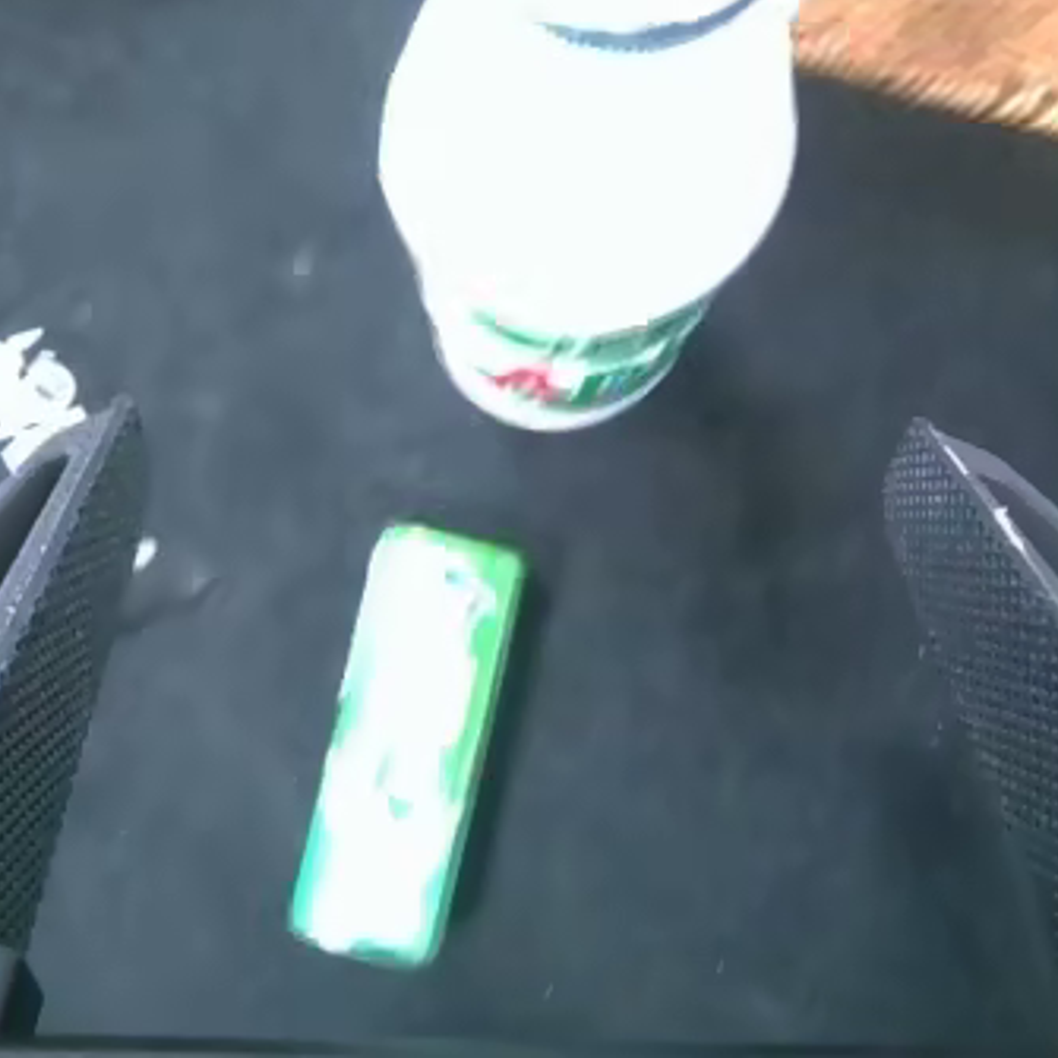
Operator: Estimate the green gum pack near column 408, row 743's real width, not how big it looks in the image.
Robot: Approximately 1.2 inches
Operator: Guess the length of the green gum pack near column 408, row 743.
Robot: Approximately 3.4 inches
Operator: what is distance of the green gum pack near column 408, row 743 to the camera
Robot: Approximately 8.0 inches
